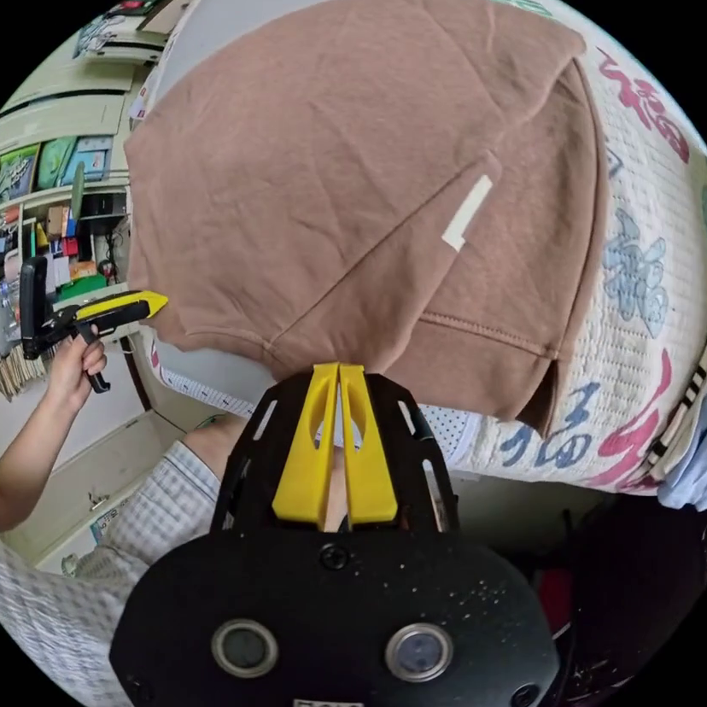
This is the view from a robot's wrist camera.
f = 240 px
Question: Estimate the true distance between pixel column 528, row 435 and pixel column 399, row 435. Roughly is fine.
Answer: roughly 16 centimeters

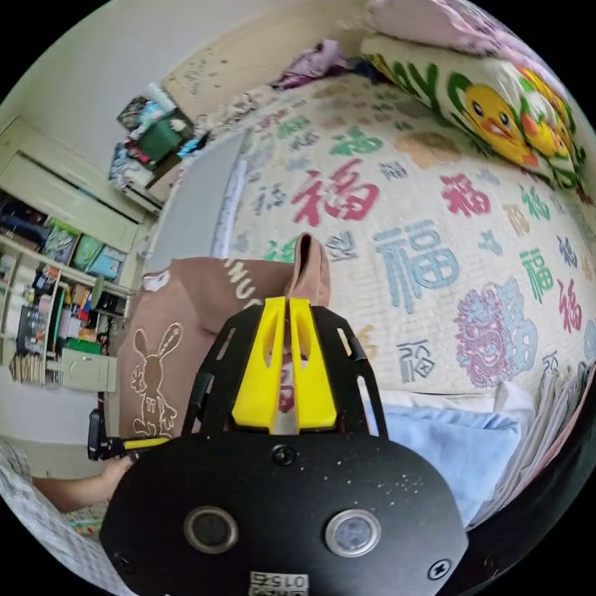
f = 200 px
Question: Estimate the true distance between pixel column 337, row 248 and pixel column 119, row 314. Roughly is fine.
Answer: roughly 245 centimeters

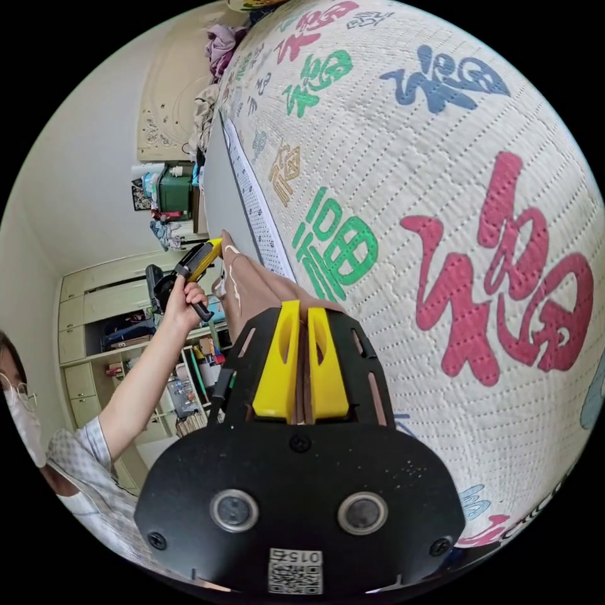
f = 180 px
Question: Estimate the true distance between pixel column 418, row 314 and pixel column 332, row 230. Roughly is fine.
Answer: roughly 10 centimeters

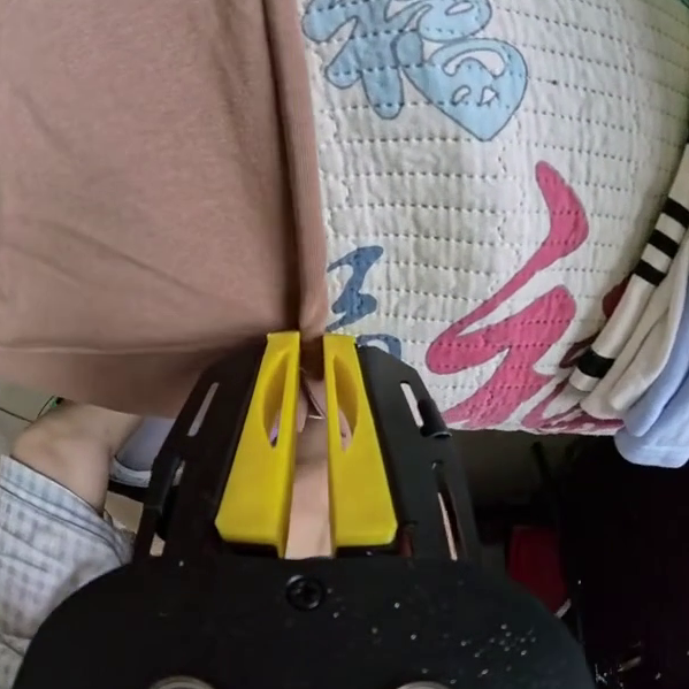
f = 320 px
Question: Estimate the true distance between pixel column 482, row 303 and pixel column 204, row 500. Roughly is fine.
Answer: roughly 13 centimeters

